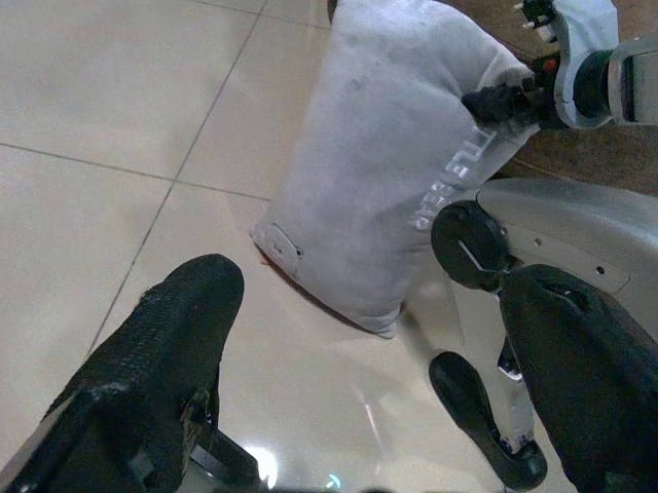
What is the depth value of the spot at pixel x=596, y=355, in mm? 70 mm.
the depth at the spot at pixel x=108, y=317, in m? 0.597 m.
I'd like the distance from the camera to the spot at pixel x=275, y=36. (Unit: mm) 973 mm.
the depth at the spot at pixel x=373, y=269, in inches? 21.5 in.
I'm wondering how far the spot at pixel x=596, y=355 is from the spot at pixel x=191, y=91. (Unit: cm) 91.2 cm.
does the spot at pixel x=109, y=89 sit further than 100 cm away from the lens No.
